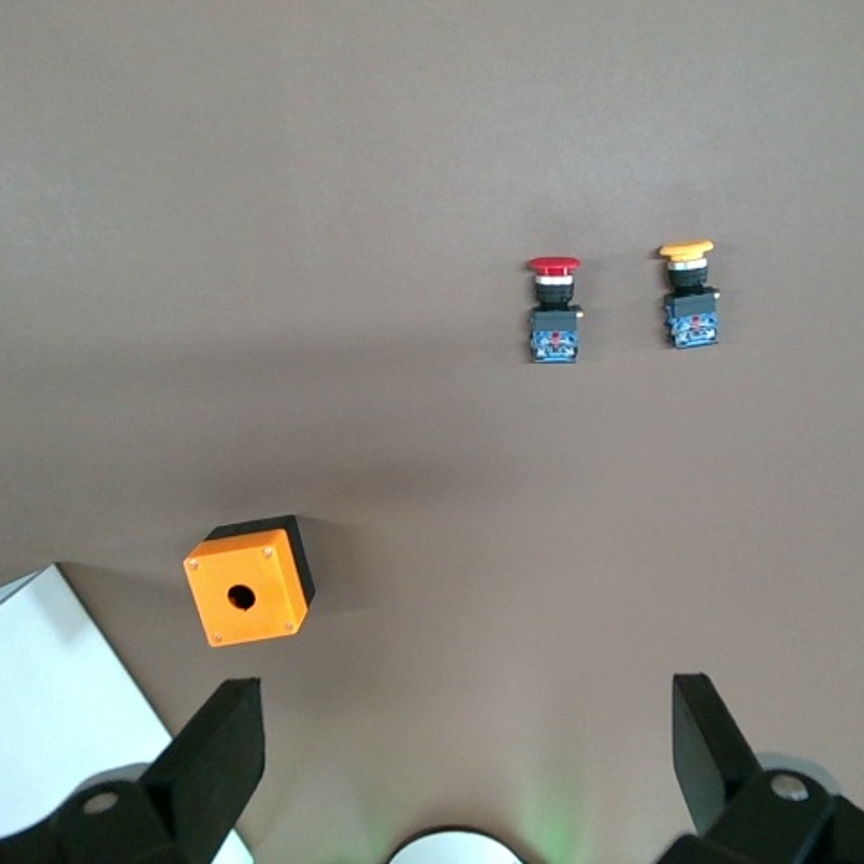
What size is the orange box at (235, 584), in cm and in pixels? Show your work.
Real size ~ 9.0 cm
Edge pixels: (192, 592), (309, 571)
Size in pixels = sqrt((309 - 192)**2 + (592 - 571)**2) = 119 px
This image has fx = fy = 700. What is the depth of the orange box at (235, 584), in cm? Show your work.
Depth = focal length * real size / size in pixels = 700 * 9.0 / 119 = 52.9 cm
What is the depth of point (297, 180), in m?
0.516
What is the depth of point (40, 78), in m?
0.491
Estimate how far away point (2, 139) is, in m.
0.501
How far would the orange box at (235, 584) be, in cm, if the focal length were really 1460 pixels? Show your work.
Depth = focal length * real size / size in pixels = 1460 * 9.0 / 119 = 110.4 cm
